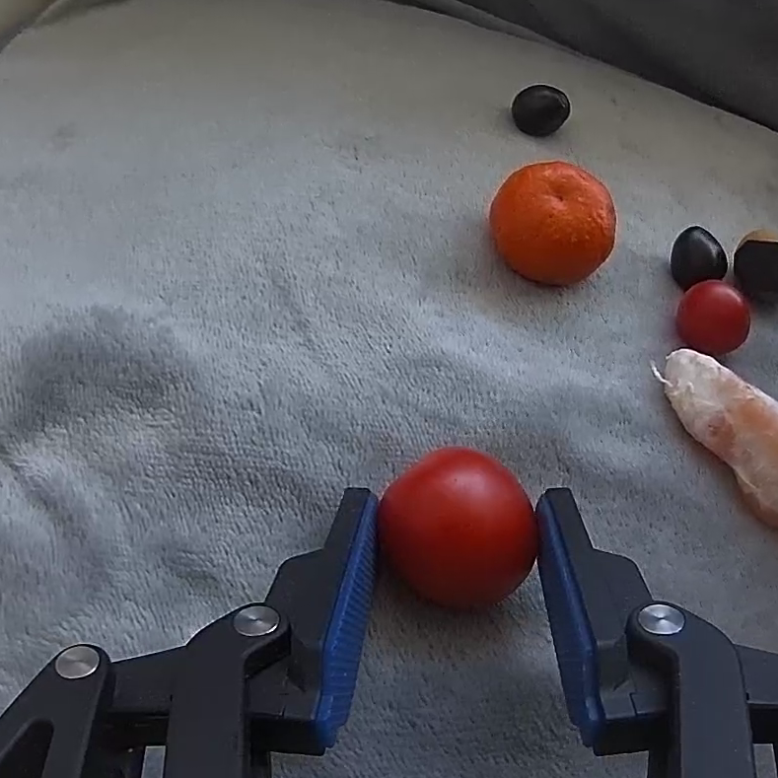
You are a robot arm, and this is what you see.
> When painting this scene from back to front, would the tangerine @ (x=549, y=217) be painted before the red fruit @ (x=457, y=520)?
yes
> Looking at a transparency of this image from the side where it reads correctly, is the dark fruit @ (x=697, y=257) to the right or left?
right
> Which side edge, left or right, could the tangerine @ (x=549, y=217) reach only after the longer sideways trip?
left
> If a laser dot intended for the dark fruit @ (x=697, y=257) fell on the red fruit @ (x=457, y=520), would the dot be off to the left or right of where it should be?
left
> If both were the same real size, which would look smaller in the photo: the dark fruit @ (x=697, y=257) or the red fruit @ (x=457, y=520)?
the dark fruit
> A crop window starts centred on the image; to move it farther from the tangerine @ (x=549, y=217), should it slide right or left?
left
